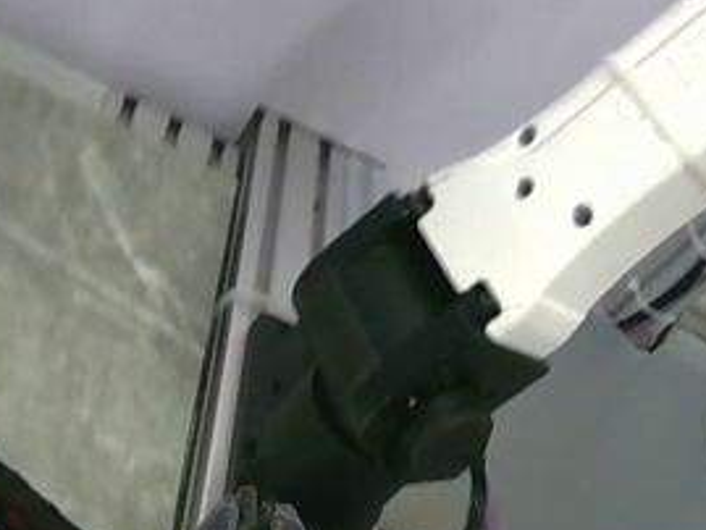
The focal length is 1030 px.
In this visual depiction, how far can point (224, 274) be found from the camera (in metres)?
0.553

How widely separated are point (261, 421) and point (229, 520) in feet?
1.104

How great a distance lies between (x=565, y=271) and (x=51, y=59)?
0.401 metres

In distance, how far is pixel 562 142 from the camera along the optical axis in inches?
13.41

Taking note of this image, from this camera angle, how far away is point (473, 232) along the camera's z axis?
350 mm

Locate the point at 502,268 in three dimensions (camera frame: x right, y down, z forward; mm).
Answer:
(49, 2, 343)

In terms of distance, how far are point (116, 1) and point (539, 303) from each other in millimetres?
389

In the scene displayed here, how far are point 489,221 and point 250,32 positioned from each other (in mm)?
336

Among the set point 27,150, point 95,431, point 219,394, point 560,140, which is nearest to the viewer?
point 560,140

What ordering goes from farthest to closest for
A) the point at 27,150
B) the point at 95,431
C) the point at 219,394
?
the point at 27,150, the point at 219,394, the point at 95,431

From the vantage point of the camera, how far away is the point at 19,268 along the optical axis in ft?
1.541

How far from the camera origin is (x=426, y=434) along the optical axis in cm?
35.7

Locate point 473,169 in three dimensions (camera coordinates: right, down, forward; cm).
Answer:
(4.0, -3.1, 35.6)

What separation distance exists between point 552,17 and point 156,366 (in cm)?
32.7

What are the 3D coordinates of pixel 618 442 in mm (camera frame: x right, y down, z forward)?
(163, 110, 633)

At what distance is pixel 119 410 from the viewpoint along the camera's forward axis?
1.449ft

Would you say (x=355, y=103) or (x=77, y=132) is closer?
(x=77, y=132)

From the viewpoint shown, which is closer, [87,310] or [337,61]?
[87,310]

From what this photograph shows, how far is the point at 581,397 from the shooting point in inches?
25.31

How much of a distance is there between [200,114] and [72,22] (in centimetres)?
9.5

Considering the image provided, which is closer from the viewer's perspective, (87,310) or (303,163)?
(87,310)

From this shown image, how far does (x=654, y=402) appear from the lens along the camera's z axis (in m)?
0.689

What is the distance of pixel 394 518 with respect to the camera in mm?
473
